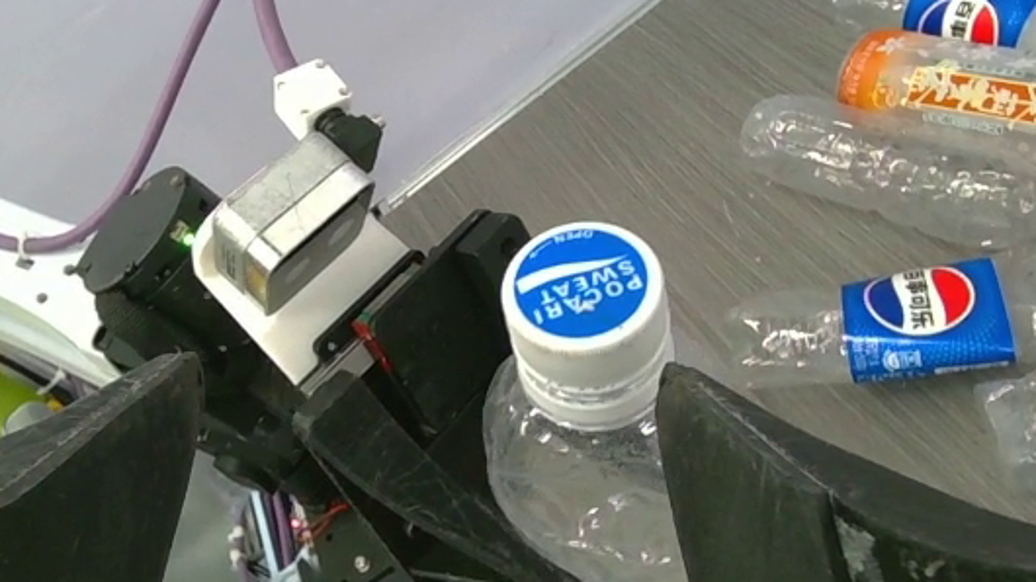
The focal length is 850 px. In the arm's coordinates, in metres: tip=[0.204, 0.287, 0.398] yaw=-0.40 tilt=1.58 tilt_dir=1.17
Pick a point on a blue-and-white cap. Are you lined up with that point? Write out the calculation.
Blue-and-white cap: pixel (585, 297)
Going straight down, the gripper lands at: (542, 488)
Gap right in the image ≈ 0.029 m
Gap up in the image ≈ 0.012 m
Image right, in the arm's axes = (cos(yaw), sin(yaw)) = (cos(-0.40), sin(-0.40)) = (0.921, -0.389)
Image up, in the arm's axes = (-sin(yaw), cos(yaw)) = (0.389, 0.921)
Move = gap right × image right + gap up × image up = 0.029 × (0.921, -0.389) + 0.012 × (0.389, 0.921) = (0.031, 0.000) m
Goal = tip + move = (0.204, 0.287) + (0.031, 0.000) = (0.235, 0.287) m
Distance to move = √(0.031² + 0.000²) = 0.031 m
Lined up (within 0.02 m)? 0.031 ≥ 0.02, so no
